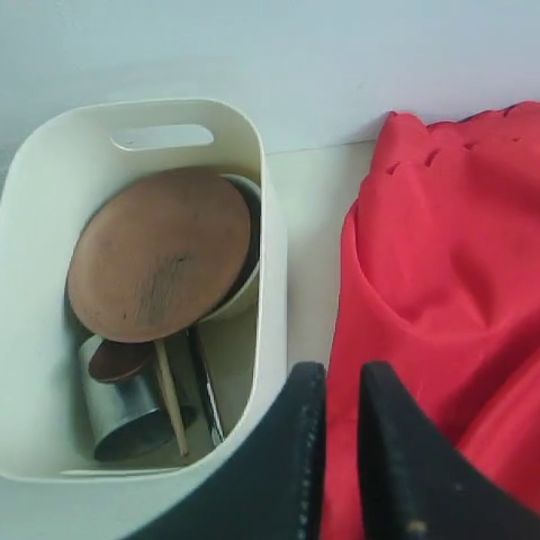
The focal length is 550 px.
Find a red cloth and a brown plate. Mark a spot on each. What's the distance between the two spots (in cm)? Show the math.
Red cloth: at (511, 282), depth ≈ 41.8 cm
Brown plate: at (160, 253), depth ≈ 43.0 cm
Difference in the image plane ≈ 26.9 cm
Depth difference = 43.0 − 41.8 = 1.2 cm
Distance = √(difference in the image plane² + depth difference²) = √(26.9² + 1.2²) = 26.9 cm
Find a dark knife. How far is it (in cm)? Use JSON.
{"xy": [205, 388], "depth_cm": 42.2}
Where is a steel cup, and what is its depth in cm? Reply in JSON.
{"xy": [123, 417], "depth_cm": 37.4}
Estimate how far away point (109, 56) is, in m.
0.400
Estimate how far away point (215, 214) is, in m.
0.437
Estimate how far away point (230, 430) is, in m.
0.425
